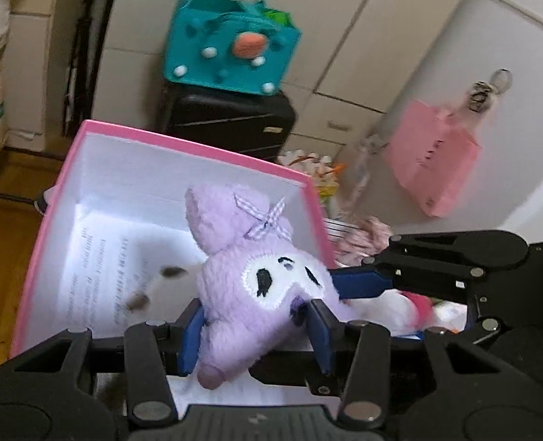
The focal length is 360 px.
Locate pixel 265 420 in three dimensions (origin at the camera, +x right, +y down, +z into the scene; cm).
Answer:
(-0.1, 3.5, 5.5)

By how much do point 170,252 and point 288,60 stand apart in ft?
2.201

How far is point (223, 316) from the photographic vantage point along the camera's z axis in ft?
0.470

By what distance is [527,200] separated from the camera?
78.0 centimetres

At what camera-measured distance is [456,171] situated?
92.9 centimetres

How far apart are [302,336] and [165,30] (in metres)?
0.936

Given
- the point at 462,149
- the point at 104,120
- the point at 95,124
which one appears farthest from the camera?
the point at 104,120

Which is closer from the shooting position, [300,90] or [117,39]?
[117,39]

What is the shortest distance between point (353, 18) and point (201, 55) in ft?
1.707

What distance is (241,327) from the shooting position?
5.58 inches

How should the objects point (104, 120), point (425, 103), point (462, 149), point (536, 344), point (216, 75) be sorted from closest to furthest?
point (536, 344) → point (216, 75) → point (462, 149) → point (104, 120) → point (425, 103)

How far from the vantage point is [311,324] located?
140 mm

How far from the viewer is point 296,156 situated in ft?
4.483

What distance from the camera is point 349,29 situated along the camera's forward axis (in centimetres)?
99.0

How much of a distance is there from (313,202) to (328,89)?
0.970 metres

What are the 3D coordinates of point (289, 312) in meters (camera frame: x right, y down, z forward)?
(0.008, 0.040, 0.152)

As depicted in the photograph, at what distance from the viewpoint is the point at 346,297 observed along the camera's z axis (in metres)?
0.199

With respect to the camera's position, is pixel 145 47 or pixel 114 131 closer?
pixel 114 131

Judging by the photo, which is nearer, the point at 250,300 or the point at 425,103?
the point at 250,300

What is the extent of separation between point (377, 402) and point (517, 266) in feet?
0.478

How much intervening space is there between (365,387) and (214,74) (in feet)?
2.786

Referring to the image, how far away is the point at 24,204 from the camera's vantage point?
3.171 ft

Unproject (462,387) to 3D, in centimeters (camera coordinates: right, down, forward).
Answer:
(4.1, 3.5, 6.2)
